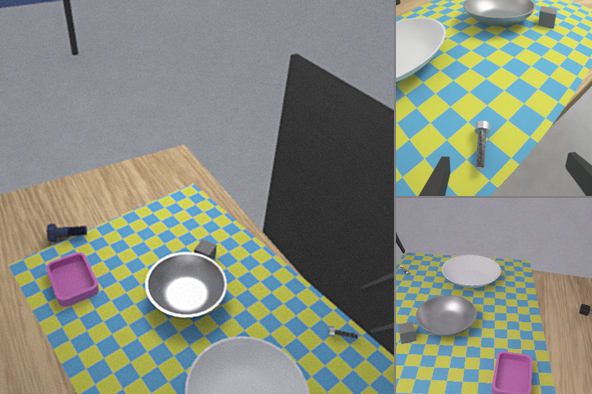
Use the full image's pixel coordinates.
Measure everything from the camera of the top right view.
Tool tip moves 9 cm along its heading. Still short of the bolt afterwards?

no

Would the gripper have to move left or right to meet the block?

right

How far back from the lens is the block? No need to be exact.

about 28 cm

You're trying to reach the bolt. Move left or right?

left

